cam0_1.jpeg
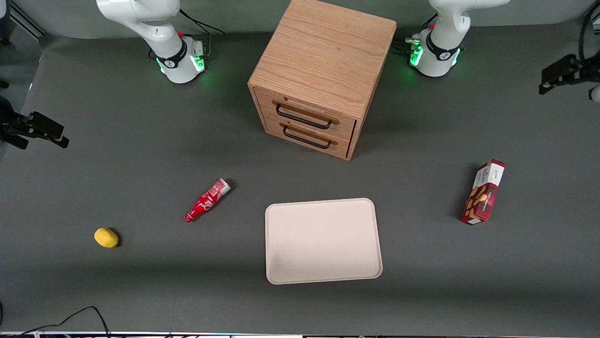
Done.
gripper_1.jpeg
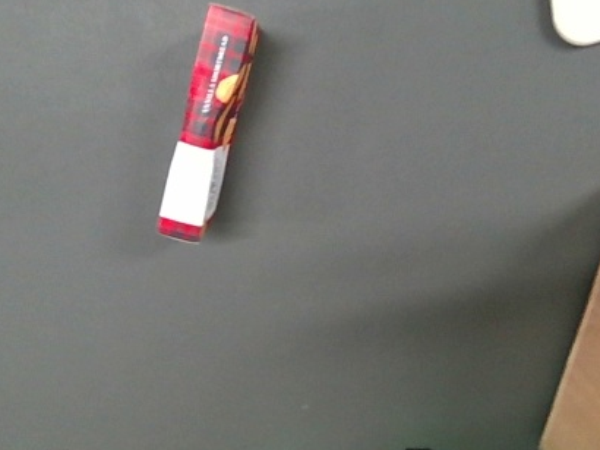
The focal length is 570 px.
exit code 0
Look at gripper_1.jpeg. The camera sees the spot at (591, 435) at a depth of 60 centimeters.
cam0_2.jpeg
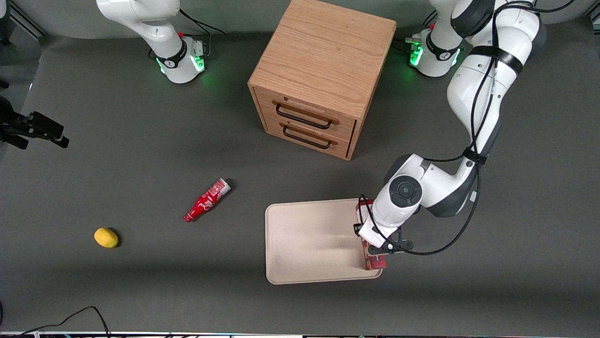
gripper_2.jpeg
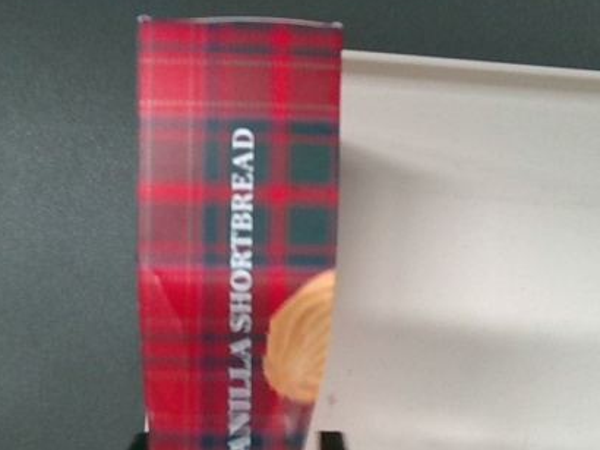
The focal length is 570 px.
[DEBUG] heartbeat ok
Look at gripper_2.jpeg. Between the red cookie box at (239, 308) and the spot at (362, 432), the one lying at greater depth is the spot at (362, 432).
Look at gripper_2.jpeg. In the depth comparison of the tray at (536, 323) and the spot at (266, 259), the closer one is the spot at (266, 259).
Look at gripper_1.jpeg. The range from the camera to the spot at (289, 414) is 69 centimeters.
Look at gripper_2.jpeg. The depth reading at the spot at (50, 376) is 21 centimeters.
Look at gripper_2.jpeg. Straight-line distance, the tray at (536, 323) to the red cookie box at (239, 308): 16 centimeters.
